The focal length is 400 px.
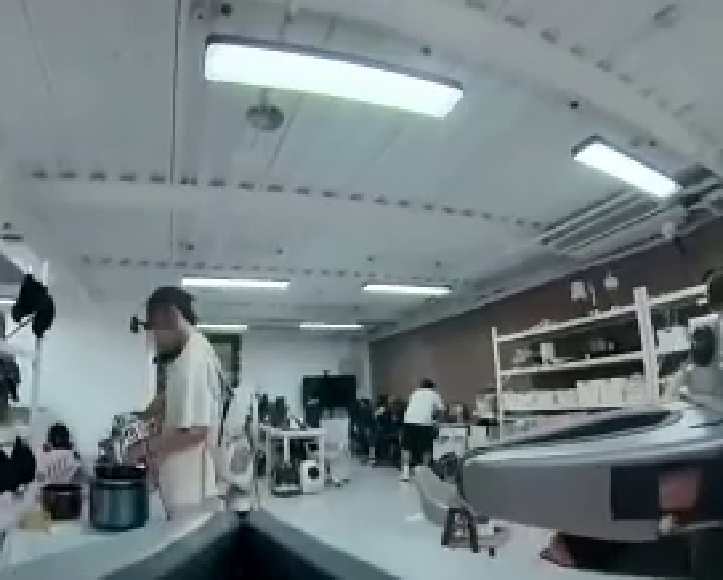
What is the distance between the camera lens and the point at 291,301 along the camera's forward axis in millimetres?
5371

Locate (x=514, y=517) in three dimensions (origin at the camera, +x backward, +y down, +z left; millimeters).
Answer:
(-135, 79, -58)

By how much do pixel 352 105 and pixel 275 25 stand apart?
0.802 metres

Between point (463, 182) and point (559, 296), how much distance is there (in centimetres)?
223.8

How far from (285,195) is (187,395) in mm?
2447

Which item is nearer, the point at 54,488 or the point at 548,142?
the point at 54,488

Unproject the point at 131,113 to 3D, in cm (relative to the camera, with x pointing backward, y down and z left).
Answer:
(-215.5, -116.9, 138.9)

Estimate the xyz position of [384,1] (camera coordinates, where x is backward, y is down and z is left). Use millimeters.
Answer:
(-1629, -1267, -166)

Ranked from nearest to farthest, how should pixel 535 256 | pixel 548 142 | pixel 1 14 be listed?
pixel 1 14, pixel 548 142, pixel 535 256

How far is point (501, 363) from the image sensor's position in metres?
5.239

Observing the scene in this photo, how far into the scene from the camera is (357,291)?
569.7 centimetres

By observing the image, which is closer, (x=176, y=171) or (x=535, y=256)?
(x=176, y=171)

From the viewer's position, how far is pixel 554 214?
14.395 feet

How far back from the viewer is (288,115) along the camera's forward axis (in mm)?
2513

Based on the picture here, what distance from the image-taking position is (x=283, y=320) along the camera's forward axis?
5.380 metres

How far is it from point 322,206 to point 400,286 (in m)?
2.143

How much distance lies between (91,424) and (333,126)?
4895 mm

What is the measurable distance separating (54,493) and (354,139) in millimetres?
2860

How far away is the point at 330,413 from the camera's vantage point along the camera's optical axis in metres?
5.417

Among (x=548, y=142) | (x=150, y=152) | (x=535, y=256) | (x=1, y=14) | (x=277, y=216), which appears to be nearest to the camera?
(x=1, y=14)

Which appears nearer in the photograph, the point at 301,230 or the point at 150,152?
the point at 150,152

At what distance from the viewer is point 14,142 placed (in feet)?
6.766

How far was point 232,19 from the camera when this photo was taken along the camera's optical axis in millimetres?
1702
